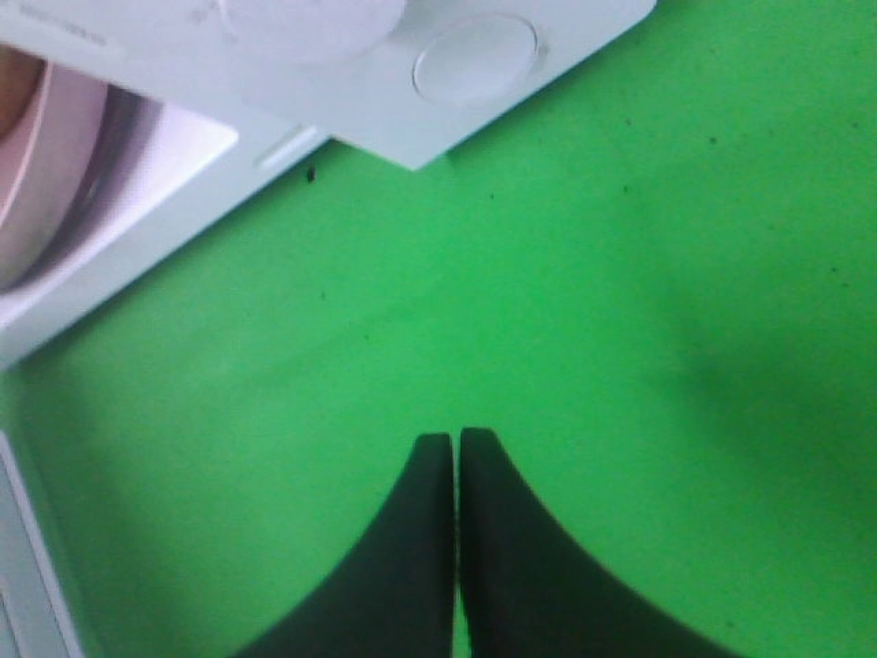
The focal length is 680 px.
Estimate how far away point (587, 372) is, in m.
0.206
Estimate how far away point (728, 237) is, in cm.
18.8
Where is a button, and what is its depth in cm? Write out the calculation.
Pixel: (485, 54)
Edge pixels: (414, 83), (536, 37)
Size in the image = sqrt((536 - 414)^2 + (83 - 37)^2) = 130 px
True size: about 3.2 cm
Distance from the camera = focal length * true size / size in the image = 680 * 3.2 / 130 = 16.7 cm
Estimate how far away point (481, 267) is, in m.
0.232
